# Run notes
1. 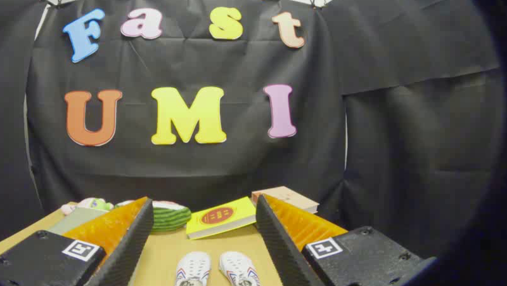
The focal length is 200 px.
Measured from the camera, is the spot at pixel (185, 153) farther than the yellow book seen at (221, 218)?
Yep

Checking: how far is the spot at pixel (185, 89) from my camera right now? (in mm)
Around 917 millimeters

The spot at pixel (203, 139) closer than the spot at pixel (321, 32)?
Yep

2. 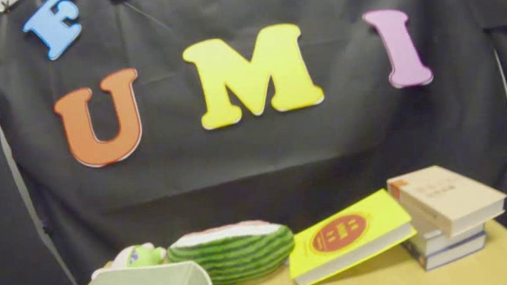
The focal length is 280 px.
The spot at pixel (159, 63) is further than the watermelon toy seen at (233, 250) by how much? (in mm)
Around 300 millimeters

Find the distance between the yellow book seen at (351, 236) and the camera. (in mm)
Around 516 millimeters

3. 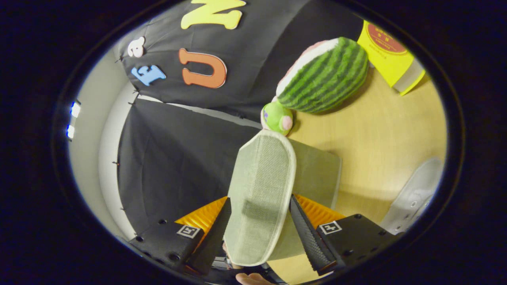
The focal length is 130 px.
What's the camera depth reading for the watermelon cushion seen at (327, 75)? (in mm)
Around 172 millimeters

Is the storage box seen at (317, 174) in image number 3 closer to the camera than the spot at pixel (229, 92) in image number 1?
Yep

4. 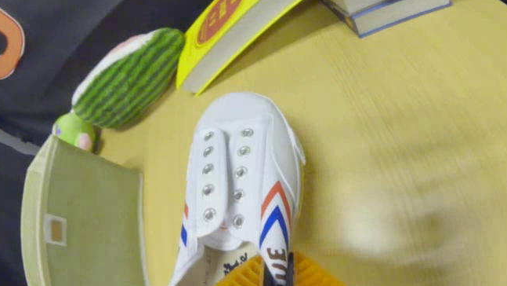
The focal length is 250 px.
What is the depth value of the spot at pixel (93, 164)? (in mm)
Around 318 millimeters

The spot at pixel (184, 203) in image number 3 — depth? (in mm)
Around 874 millimeters

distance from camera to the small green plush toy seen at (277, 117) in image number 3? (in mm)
Around 422 millimeters

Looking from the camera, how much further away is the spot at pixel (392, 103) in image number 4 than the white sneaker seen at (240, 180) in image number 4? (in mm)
Around 62 millimeters

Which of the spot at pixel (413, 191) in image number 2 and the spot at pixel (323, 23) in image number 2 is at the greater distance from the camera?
The spot at pixel (323, 23) in image number 2

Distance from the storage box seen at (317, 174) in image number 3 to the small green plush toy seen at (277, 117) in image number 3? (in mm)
Around 304 millimeters

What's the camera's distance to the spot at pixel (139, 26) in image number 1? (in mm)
Around 817 millimeters

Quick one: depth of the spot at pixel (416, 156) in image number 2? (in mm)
Around 774 millimeters

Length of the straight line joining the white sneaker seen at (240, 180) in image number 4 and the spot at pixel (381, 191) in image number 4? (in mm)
Around 124 millimeters

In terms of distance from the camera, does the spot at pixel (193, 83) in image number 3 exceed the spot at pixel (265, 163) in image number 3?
Yep

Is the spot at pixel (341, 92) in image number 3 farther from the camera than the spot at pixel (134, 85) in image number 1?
Nope

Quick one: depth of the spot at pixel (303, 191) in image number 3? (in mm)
Around 145 millimeters

